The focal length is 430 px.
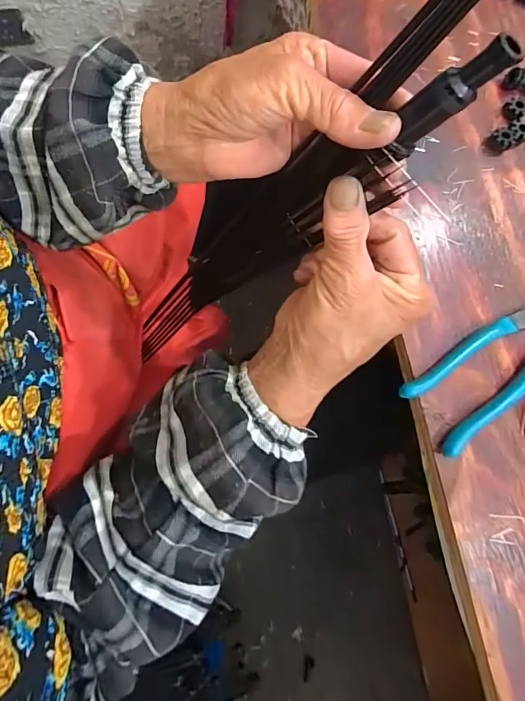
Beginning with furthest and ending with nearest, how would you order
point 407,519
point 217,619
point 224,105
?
point 407,519 → point 217,619 → point 224,105

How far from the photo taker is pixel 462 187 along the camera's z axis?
13.73 inches

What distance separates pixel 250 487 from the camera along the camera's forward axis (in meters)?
0.250

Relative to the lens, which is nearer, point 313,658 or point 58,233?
point 58,233

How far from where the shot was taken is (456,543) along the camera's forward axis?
325 millimetres

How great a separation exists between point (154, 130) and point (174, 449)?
182mm

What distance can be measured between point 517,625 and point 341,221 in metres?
0.279

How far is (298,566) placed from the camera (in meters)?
1.102

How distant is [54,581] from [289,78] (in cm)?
27.5

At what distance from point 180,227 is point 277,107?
364 millimetres

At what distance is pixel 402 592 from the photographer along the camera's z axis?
1.095 meters

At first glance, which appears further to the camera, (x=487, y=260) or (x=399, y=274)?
(x=487, y=260)

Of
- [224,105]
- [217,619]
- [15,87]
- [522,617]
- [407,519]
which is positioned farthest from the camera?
[407,519]

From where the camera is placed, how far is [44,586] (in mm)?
244

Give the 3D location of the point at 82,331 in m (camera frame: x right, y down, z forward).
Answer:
(-0.148, -0.021, 0.344)

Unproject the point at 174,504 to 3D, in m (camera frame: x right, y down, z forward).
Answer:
(-0.053, 0.081, 0.269)

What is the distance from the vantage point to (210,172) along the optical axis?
22.4cm

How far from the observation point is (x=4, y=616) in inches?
9.09

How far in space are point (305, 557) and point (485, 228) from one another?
3.056 ft

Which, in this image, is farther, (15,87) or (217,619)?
(217,619)

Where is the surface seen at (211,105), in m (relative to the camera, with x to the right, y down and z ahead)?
(-0.025, -0.123, 0.190)

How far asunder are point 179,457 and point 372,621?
3.261 feet

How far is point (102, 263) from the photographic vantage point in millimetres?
436
